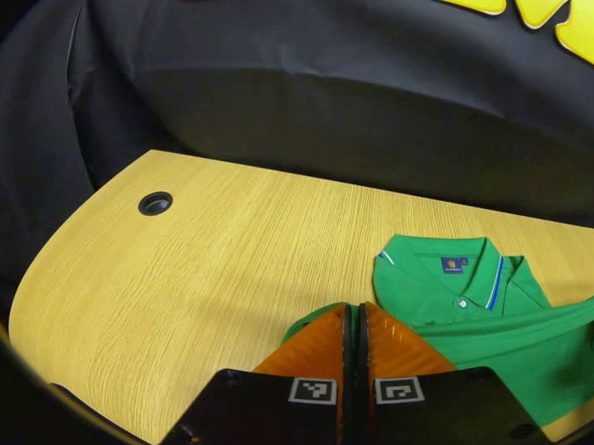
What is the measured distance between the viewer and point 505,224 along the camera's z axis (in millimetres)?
315

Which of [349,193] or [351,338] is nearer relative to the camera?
[351,338]

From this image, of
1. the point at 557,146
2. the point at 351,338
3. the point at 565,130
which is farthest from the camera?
the point at 557,146

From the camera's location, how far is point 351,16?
222 millimetres

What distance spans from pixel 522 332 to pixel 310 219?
0.929 feet

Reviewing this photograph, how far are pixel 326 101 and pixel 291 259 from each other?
0.735 ft

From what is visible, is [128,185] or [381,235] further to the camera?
[128,185]

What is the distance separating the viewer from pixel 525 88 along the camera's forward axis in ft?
0.65

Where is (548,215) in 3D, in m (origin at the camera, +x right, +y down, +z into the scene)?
(0.456, -0.003, 0.327)

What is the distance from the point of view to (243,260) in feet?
0.91

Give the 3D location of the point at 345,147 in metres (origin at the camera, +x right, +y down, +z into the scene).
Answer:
(0.064, -0.118, 0.349)

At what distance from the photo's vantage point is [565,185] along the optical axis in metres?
0.27

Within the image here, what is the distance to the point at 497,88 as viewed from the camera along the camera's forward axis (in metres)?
0.21

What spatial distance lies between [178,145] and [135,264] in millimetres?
274

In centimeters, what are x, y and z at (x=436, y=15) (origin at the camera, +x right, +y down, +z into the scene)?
(14.5, -27.8, 18.6)

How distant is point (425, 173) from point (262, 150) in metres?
0.25

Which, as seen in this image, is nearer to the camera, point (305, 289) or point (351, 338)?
point (351, 338)

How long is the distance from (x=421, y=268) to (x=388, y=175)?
172 millimetres

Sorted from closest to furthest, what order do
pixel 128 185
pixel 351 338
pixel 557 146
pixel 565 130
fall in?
1. pixel 351 338
2. pixel 565 130
3. pixel 557 146
4. pixel 128 185

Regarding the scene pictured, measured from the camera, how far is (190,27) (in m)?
0.27

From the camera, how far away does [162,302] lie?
0.754ft

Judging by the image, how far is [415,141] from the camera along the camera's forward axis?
0.31 m

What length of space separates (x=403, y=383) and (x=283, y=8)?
0.41m
